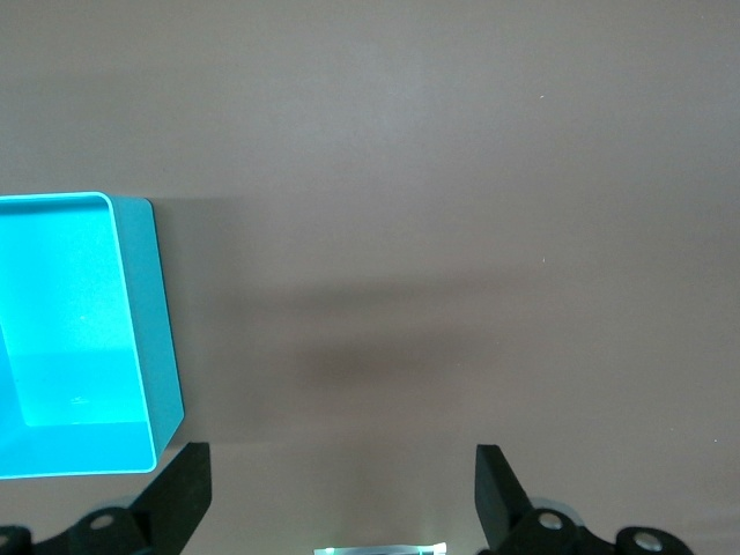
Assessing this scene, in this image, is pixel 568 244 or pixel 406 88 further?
pixel 568 244

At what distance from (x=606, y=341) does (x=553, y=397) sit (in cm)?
10.0

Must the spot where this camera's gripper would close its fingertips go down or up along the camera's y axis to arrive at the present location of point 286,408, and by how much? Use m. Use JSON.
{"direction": "down", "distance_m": 0.108}

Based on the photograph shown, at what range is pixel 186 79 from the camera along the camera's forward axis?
19.89 inches

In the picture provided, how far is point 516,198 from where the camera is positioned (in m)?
0.537

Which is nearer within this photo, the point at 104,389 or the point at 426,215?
the point at 426,215

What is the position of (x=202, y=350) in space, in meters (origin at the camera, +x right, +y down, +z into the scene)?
(-0.223, 0.089, 0.583)

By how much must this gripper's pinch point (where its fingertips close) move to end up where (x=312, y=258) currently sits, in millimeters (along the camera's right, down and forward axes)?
(-65, -92, 390)

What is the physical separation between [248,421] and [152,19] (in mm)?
500

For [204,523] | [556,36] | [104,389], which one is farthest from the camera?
[204,523]

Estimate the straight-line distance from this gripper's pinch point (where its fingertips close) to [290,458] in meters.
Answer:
0.502

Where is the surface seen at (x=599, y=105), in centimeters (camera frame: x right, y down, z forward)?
(26.0, -20.3, 51.1)

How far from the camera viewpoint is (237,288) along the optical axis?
22.17 inches

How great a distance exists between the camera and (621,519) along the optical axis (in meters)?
0.644

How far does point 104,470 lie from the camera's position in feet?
1.718

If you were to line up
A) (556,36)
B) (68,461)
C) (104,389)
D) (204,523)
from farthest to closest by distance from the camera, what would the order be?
(204,523) > (104,389) > (68,461) > (556,36)

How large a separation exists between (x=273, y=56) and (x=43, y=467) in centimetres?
55.5

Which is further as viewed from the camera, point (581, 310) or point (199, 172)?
point (581, 310)

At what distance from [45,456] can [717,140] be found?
89.4 cm

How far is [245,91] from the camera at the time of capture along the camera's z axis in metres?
0.508

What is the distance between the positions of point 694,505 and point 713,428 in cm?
12.4

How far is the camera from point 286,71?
1.651ft

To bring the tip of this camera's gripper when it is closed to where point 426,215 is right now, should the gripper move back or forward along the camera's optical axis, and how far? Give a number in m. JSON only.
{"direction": "forward", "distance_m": 0.377}

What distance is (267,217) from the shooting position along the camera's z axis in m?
0.542

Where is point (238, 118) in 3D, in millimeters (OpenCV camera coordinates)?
(-156, -189, 515)

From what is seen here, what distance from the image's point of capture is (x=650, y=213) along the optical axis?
1.773 feet

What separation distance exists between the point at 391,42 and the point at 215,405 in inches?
19.79
